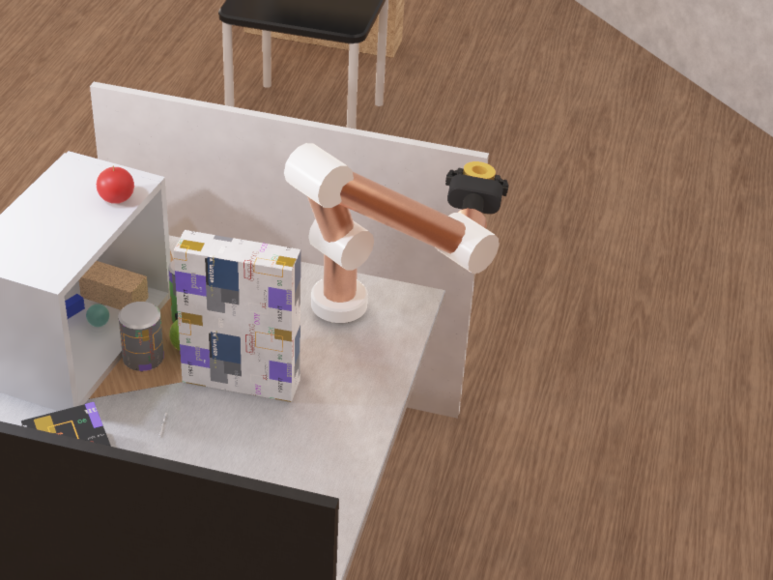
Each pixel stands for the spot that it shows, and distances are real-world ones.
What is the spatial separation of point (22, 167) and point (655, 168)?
193.0 centimetres

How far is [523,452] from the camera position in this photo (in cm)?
325.3

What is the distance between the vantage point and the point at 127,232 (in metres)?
2.55

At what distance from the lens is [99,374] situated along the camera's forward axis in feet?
7.95

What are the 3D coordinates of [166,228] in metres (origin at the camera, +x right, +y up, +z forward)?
(-0.407, 0.114, 2.517)

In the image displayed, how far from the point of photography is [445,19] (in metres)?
4.90

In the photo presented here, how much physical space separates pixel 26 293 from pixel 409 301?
76.4 centimetres

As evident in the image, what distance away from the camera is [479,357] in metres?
3.51

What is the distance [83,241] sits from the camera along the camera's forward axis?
229.7 centimetres

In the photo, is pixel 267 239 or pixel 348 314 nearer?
pixel 348 314

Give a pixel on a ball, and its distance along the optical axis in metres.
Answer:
(98, 315), 2.492 metres

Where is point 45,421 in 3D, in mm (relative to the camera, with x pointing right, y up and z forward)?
(-564, -218, 2251)

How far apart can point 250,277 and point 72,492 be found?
1.541ft

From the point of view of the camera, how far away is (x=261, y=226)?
311.6cm

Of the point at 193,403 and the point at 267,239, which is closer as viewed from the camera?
the point at 193,403

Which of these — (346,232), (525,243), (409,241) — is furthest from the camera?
(525,243)

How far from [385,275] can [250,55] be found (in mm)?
1767

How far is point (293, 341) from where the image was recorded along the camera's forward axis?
2334 mm
